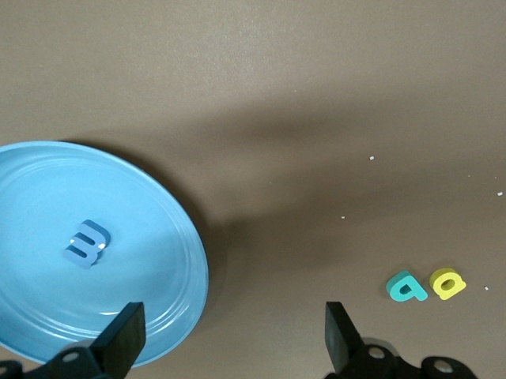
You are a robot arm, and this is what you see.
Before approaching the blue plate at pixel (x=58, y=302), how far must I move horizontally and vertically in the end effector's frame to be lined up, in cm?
You'd move 15.5 cm to the left and 3.8 cm down.
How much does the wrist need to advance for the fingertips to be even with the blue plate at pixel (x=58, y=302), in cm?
8.8 cm or so.
